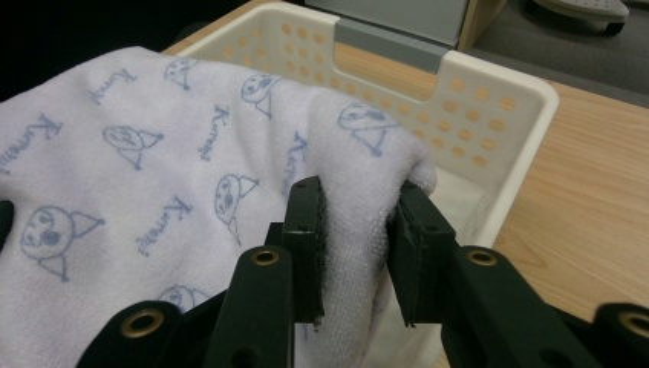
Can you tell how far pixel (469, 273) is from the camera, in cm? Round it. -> Maybe 7 cm.
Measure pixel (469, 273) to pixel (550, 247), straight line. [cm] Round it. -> Approximately 18 cm.
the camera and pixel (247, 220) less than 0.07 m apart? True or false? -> false
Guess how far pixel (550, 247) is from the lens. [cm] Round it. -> 20 cm, roughly.
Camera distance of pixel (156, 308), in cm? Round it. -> The camera is 6 cm from pixel (156, 308).
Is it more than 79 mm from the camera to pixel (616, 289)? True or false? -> true
